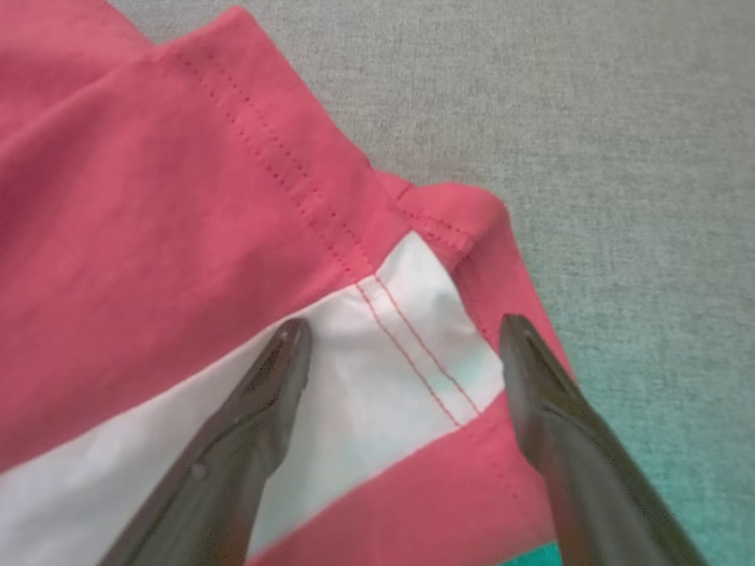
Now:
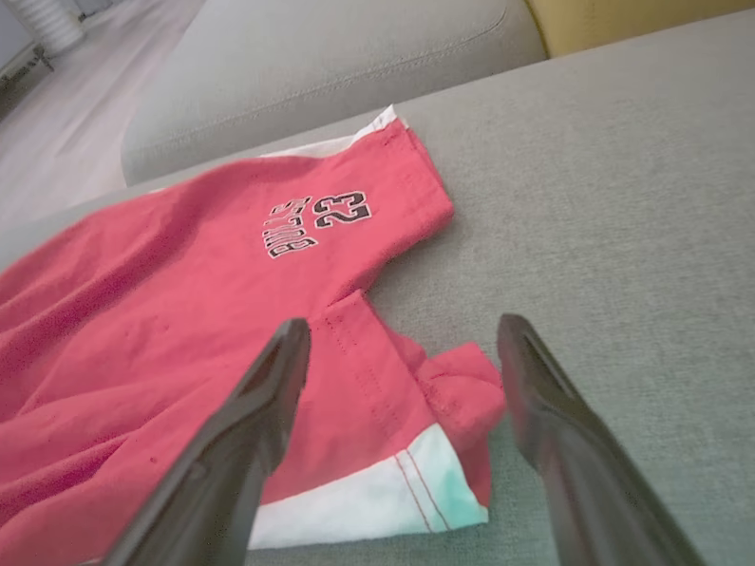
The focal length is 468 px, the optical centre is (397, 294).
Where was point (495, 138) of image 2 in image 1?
out of view
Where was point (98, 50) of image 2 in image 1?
out of view
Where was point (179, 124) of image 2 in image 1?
out of view
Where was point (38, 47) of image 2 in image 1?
out of view
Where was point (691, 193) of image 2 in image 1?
[742, 111]
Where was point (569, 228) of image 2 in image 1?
[563, 122]
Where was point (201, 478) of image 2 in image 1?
on the gripper
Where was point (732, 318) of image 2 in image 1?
out of view
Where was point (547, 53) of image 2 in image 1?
out of view
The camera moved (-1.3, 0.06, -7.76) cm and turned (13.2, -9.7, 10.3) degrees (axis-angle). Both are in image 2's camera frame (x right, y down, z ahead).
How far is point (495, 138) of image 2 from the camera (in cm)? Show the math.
Match in image 1: out of view, so can't triangulate
Depth ≈ 28.6 cm
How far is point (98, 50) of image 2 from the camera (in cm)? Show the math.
Match in image 1: out of view, so can't triangulate
Depth ≈ 255.3 cm
